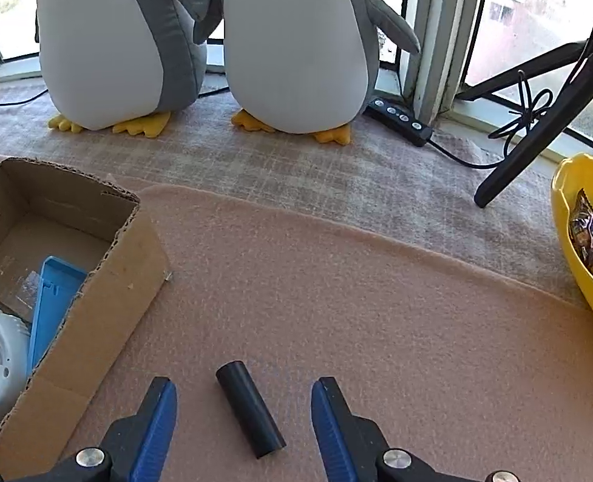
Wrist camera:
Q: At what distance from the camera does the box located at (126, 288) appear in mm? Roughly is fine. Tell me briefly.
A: The box located at (126, 288) sits about 181mm away.
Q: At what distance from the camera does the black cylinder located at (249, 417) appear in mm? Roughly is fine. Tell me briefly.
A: The black cylinder located at (249, 417) sits about 169mm away.
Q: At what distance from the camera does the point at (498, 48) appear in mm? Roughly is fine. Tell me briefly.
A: The point at (498, 48) sits about 292mm away.
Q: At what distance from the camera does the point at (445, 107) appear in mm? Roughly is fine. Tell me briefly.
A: The point at (445, 107) sits about 332mm away.
